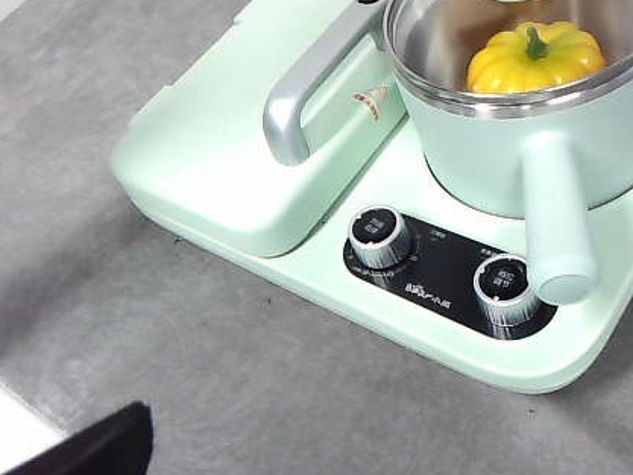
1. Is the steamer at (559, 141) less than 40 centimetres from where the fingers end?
yes
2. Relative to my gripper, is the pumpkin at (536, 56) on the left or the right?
right
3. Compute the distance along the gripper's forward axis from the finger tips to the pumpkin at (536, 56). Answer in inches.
11.7 inches
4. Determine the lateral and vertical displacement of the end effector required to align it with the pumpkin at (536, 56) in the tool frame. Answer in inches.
right by 2.9 inches; up by 1.5 inches
